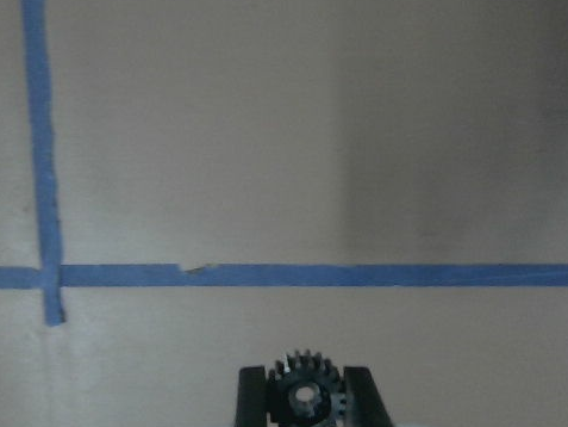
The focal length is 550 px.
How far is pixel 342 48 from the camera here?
22.3 cm

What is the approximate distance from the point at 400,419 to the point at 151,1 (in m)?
0.209

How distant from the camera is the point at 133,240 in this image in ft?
0.770

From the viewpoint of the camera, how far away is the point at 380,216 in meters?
0.236

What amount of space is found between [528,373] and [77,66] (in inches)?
9.21

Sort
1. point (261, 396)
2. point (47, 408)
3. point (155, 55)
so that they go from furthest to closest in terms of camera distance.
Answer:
point (47, 408) > point (155, 55) > point (261, 396)

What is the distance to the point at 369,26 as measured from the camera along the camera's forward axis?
0.729ft

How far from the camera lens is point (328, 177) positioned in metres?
0.232

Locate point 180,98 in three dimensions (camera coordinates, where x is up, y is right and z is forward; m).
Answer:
(0.047, -0.042, 0.225)

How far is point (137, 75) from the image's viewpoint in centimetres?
22.3

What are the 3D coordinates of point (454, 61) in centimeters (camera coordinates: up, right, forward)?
(6.2, 6.9, 22.6)

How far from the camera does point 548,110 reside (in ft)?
0.755

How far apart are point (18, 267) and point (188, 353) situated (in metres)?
0.082

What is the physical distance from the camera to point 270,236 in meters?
0.236

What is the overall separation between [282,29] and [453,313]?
14.0 centimetres

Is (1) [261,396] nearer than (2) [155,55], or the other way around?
(1) [261,396]

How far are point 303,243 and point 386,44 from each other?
88mm

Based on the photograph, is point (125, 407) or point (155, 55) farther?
point (125, 407)

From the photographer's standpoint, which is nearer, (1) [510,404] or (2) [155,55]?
(2) [155,55]

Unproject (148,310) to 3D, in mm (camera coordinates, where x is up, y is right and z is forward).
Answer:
(-42, -59, 241)

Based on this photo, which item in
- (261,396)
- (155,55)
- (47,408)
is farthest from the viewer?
(47,408)

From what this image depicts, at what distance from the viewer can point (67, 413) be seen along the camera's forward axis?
248mm

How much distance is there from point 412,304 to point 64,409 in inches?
6.37
